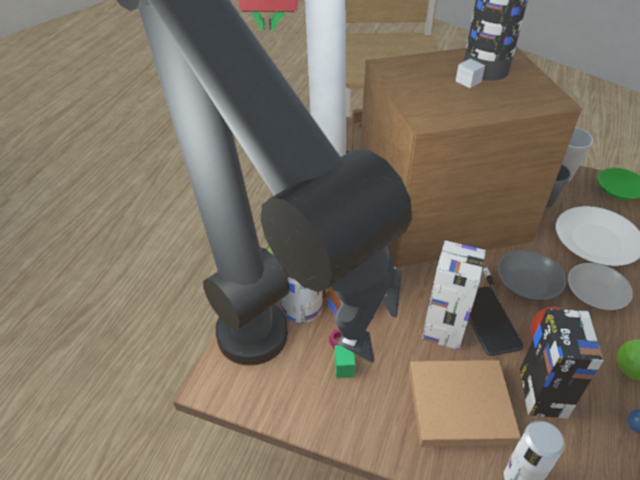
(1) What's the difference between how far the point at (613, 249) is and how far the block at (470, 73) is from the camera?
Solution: 6.9 inches
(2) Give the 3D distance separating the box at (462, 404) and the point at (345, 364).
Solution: 7.9 inches
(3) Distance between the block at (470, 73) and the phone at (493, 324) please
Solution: 18.1 inches
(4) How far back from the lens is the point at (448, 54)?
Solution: 45.8 inches
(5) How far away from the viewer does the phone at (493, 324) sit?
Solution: 42.8 inches
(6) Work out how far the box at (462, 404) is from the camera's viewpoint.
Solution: 37.5 inches
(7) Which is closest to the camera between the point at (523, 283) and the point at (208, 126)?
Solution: The point at (208, 126)
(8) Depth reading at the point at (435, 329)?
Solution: 40.9 inches
